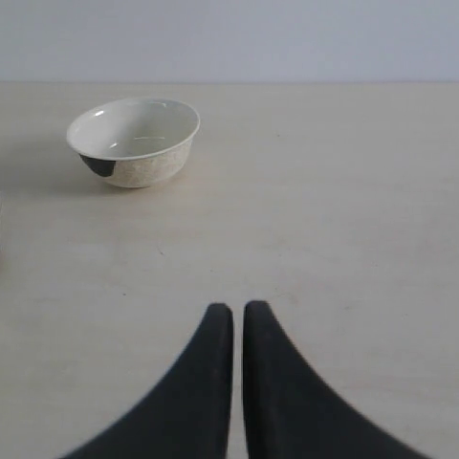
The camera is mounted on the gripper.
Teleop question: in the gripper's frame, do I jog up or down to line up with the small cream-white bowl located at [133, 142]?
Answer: Down.
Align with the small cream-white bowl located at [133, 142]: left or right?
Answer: Left.
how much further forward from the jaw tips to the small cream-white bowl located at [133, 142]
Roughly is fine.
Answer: Roughly 0.40 meters.
